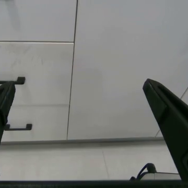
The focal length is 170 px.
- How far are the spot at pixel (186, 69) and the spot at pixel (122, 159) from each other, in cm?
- 45.5 cm
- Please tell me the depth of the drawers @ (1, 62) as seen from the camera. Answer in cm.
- 42.3 cm
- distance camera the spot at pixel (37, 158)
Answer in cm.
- 70.8 cm
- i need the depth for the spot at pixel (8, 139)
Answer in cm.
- 62.8 cm
